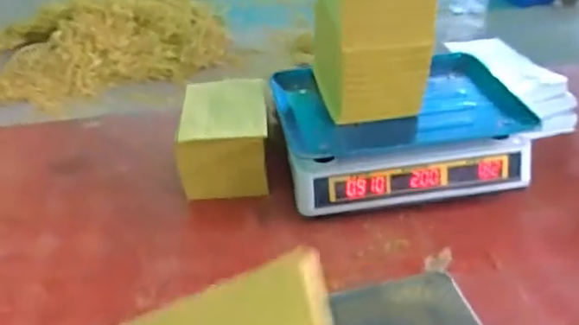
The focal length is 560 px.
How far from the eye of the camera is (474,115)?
0.76 m

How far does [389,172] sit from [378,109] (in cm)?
8.7

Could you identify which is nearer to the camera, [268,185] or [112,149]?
[268,185]

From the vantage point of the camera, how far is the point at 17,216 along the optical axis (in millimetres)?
788

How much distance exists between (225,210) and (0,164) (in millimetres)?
404

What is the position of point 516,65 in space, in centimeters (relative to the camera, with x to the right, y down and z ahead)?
(36.9, -15.8, 90.6)

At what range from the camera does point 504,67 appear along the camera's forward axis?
2.971ft

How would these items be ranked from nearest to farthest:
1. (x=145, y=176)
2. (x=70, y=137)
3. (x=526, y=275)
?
(x=526, y=275) < (x=145, y=176) < (x=70, y=137)

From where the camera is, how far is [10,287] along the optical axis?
671 mm

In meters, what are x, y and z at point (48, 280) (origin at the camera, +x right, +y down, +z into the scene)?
(-0.296, 0.145, 0.685)

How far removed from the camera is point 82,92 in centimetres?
278.8

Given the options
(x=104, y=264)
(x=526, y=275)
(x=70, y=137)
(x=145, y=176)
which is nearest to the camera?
(x=526, y=275)

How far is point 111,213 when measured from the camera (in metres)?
0.78

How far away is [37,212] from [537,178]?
0.71 meters

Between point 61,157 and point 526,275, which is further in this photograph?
point 61,157

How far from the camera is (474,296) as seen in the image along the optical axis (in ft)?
2.05

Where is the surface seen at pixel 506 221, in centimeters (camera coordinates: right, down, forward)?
(28.3, 7.7, 72.6)

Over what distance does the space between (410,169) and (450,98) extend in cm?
14.8

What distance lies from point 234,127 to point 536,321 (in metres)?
0.43

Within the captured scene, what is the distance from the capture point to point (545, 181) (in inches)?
31.17

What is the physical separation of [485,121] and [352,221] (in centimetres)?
22.4

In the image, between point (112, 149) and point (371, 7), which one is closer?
point (371, 7)

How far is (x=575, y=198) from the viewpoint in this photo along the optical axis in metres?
0.76
